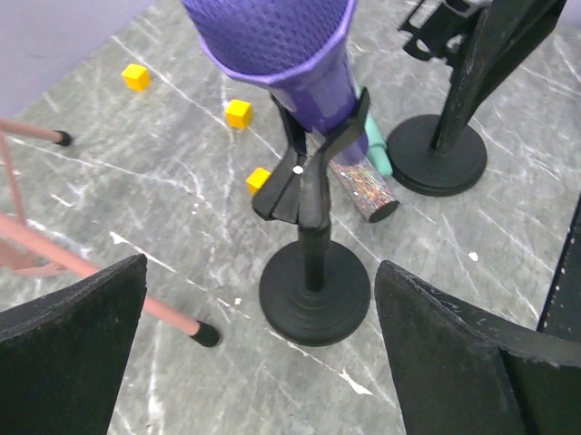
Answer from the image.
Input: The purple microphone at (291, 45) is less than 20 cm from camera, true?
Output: yes
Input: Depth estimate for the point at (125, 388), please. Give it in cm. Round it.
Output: 36 cm
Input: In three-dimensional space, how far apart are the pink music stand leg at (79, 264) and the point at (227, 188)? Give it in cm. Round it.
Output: 21 cm
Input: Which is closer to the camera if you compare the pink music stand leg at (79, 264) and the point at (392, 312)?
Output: the point at (392, 312)
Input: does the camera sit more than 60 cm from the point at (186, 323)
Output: no
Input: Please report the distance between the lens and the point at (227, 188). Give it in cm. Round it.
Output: 47 cm
